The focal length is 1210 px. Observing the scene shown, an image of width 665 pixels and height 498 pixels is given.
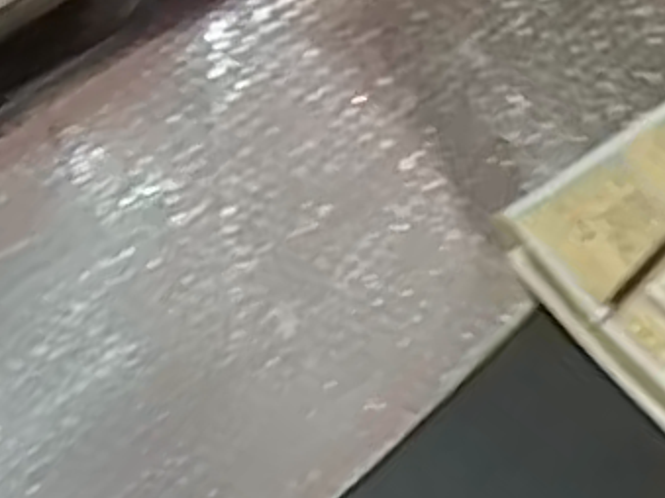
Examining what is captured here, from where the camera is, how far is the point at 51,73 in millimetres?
775

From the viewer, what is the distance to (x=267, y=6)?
834mm

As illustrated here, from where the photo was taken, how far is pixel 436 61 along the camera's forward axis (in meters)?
0.861

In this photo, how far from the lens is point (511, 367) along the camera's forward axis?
0.791 meters

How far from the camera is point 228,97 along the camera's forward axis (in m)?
0.813

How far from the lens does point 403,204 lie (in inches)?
32.07

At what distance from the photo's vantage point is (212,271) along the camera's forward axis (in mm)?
775

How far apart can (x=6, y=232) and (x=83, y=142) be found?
0.258 ft

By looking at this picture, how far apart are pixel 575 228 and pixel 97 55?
1.130 ft

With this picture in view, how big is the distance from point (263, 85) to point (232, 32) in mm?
43

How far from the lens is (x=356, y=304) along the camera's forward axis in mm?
789

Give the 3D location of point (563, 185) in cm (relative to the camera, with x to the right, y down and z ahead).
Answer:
(16.2, -4.6, 85.3)

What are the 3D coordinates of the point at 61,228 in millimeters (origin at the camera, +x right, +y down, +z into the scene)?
(-170, -14, 752)

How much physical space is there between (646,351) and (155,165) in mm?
340

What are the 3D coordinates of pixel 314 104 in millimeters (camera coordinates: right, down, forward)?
(-13, -99, 820)

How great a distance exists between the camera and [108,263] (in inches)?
29.71

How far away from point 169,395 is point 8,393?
9.5 centimetres
